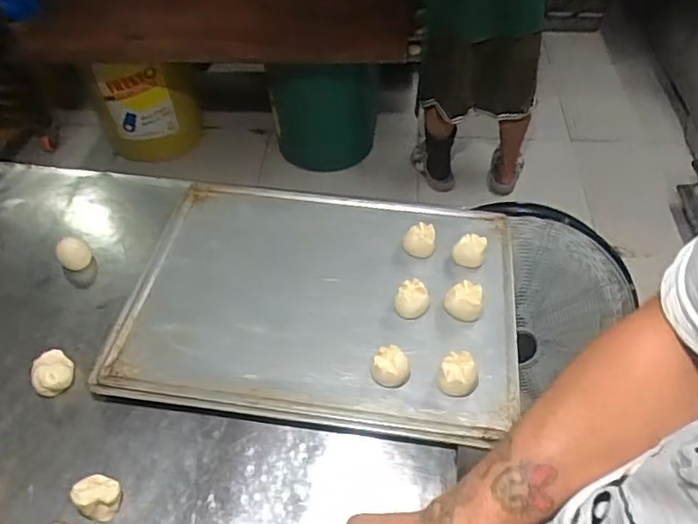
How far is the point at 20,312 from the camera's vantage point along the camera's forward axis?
70.3 cm

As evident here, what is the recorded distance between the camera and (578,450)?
0.389 metres

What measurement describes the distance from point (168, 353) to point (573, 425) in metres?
0.433

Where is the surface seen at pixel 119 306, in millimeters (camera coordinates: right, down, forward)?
(-283, 55, 702)

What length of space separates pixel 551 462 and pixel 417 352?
0.846ft

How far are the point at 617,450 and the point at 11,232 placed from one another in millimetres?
786

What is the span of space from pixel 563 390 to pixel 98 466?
1.509 feet

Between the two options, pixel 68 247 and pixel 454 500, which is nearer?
pixel 454 500

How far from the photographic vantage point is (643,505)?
303 mm

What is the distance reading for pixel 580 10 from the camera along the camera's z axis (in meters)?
2.501

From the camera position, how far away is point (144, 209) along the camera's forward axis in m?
0.804

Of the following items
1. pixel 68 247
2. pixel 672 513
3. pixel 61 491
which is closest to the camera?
pixel 672 513

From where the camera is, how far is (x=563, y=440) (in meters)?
0.394

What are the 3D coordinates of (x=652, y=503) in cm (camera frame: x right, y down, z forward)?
(15.9, 12.6, 29.6)

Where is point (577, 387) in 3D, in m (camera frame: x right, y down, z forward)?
(0.161, 0.089, 0.401)

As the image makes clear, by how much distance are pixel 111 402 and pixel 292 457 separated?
0.672 ft

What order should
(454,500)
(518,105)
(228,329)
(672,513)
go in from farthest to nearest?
(518,105)
(228,329)
(454,500)
(672,513)

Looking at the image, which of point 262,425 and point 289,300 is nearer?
point 262,425

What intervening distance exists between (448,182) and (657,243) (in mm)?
701

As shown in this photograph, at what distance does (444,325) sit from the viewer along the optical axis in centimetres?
67.0

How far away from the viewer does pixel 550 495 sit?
0.387 meters

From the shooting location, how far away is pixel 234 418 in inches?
23.74

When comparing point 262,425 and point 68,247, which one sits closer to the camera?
point 262,425
